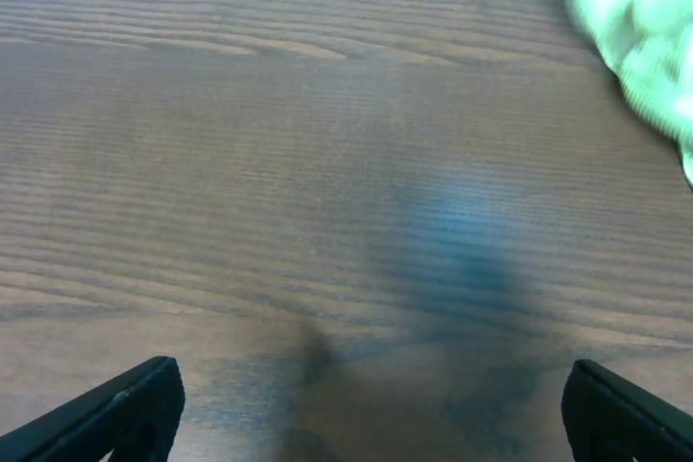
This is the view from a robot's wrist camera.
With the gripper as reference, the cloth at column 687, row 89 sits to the right.
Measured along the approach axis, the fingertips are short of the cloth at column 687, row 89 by 19.4cm.
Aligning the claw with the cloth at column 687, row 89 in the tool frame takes 19.4cm to the right and 4.0cm up.
